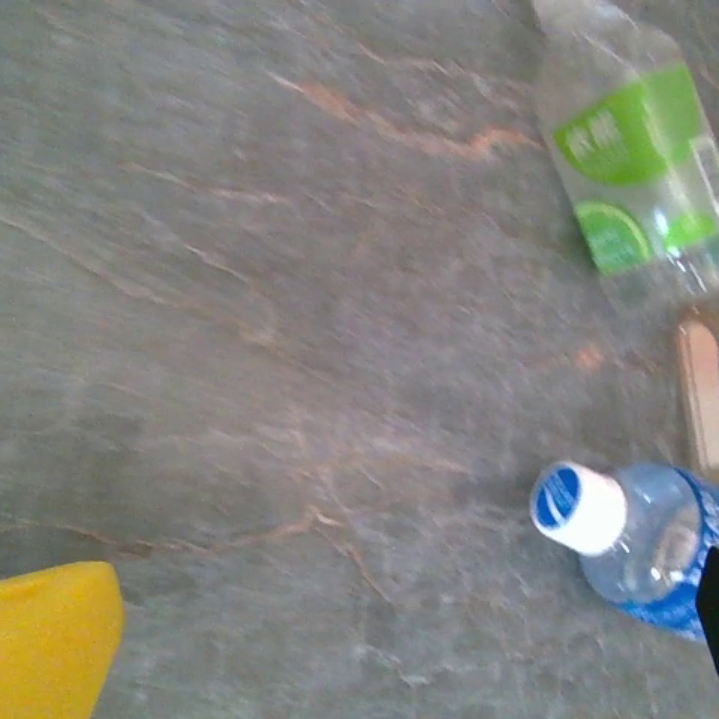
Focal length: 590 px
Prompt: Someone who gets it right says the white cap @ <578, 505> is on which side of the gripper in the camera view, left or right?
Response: right

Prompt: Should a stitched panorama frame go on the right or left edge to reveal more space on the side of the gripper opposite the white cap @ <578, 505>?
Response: left

